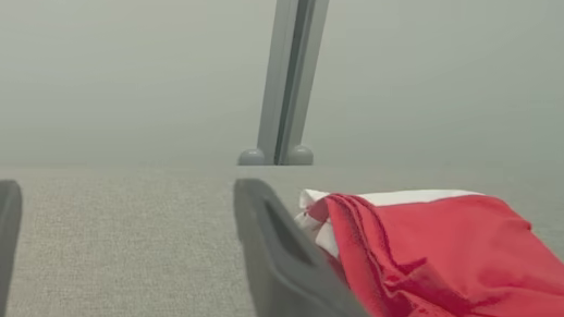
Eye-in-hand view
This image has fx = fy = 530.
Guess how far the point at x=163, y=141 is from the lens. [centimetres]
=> Estimated at 76.0 cm.
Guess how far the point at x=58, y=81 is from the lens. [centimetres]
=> Estimated at 67.6 cm.
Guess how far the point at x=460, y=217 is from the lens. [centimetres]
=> Estimated at 32.5 cm.
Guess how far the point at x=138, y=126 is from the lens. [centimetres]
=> Estimated at 73.9 cm.
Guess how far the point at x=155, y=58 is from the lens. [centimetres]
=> Estimated at 70.8 cm.
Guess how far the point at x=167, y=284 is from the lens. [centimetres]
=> Estimated at 31.2 cm.
